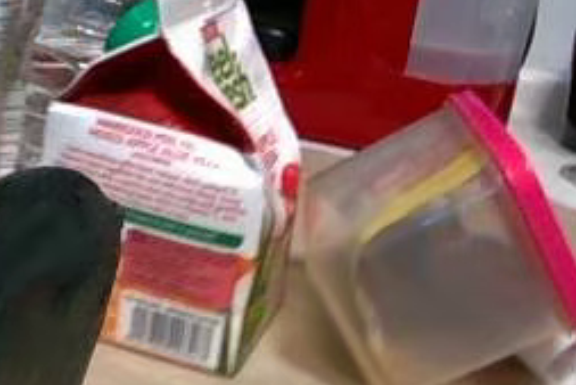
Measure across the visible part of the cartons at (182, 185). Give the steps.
Physical span: about 9.6 cm
Edges: (135, 38), (240, 368)
Apparent span = sqrt((240 - 135)^2 + (368 - 38)^2) = 346 px
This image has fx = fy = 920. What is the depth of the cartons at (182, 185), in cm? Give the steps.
Depth = focal length * physical span / apparent span = 920 * 9.6 / 346 = 25.5 cm
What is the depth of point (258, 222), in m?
0.244
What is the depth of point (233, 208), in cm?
24.3
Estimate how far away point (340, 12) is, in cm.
51.9
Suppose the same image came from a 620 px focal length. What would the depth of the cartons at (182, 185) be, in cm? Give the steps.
Depth = focal length * physical span / apparent span = 620 * 9.6 / 346 = 17.2 cm
